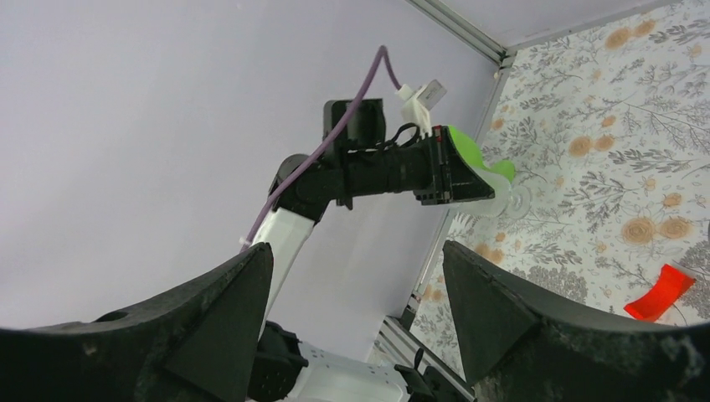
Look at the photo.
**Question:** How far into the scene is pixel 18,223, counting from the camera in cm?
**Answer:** 61.8 cm

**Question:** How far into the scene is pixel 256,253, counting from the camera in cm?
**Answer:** 12.9 cm

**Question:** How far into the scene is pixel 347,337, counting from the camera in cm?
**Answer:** 90.4 cm

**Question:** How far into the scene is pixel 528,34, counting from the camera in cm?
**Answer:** 80.6 cm

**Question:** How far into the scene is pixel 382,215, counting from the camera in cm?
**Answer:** 88.1 cm

